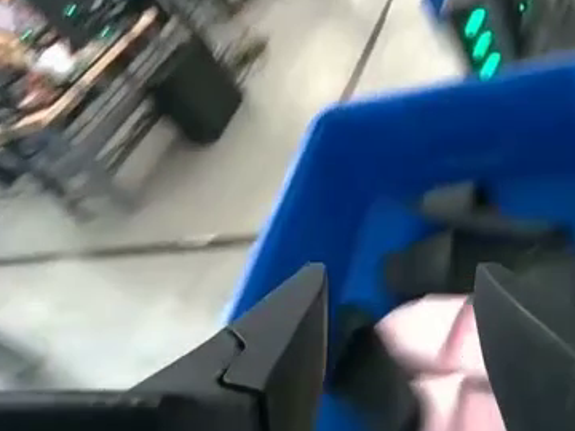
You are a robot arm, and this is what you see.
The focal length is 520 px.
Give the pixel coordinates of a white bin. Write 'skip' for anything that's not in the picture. skip
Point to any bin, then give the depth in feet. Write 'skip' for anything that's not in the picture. <328, 213>, 2.6 ft
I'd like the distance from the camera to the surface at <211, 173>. 11.9 ft
